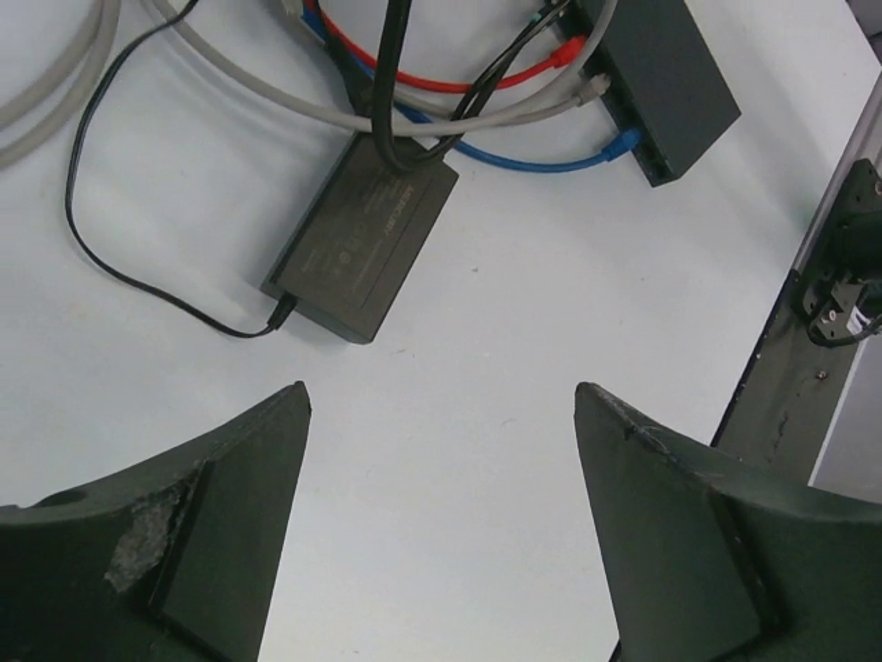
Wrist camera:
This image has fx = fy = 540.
Q1. Quick one: fingertip distance to the small black adapter brick at (361,239)? Roughly is fine.
A1. About 0.14 m.

Q2. Is the red plug at (558,57) on the gripper's line, within 0.05 m? Yes or no?
A2. No.

Q3. teleop check: sideways distance from claw to the grey plug at (593,86)? Roughly is fine.
A3. 0.10 m right.

Q4. sideways offset the blue plug at (623,138) vs gripper
Roughly is fine.
A4. 0.13 m right.

Q5. Is the switch at (675,83) less than 0.2 m away from the gripper tips or not? Yes or no?
A5. No.

Q6. Give me the depth of the red plug at (558,57). Roughly is fine.
A6. About 0.36 m.

